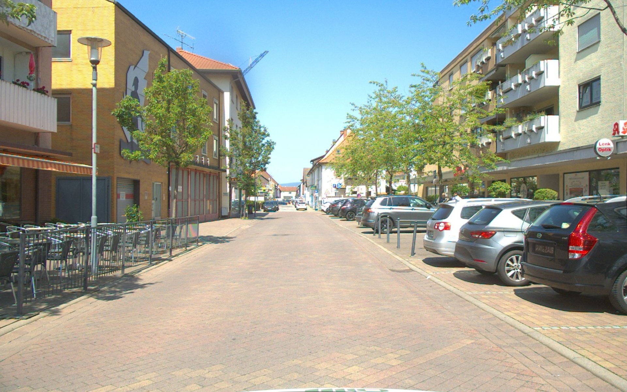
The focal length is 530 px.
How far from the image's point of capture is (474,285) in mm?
9382

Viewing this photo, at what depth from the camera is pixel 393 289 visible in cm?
923

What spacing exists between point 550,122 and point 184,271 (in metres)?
21.7

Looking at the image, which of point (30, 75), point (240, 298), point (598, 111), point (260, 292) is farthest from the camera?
point (598, 111)

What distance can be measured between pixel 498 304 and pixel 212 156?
35.3 meters

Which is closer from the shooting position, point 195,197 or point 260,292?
point 260,292

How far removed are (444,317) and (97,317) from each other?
15.3 feet

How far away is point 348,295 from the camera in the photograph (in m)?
8.52

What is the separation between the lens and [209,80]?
145 feet

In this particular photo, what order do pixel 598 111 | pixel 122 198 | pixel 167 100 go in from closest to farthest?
pixel 167 100, pixel 598 111, pixel 122 198

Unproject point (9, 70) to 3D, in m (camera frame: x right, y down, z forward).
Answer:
(-10.44, -3.94, 17.82)

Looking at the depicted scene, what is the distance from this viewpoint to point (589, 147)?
66.9 ft

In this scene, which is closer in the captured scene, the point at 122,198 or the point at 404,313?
the point at 404,313

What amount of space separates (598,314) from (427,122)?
2531 cm

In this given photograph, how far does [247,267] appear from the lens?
40.0 feet

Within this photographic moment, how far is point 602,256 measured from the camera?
6897mm

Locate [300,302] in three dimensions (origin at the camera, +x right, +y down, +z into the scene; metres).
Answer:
(-0.27, 1.55, 7.83)

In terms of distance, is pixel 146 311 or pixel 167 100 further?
pixel 167 100

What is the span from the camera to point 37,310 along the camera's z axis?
7.37 metres

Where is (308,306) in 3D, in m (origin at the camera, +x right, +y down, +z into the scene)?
(-0.14, 1.53, 7.45)

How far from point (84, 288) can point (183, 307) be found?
2.77 metres

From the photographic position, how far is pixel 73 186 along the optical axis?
78.7 ft

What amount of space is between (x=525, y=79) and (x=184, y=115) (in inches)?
758
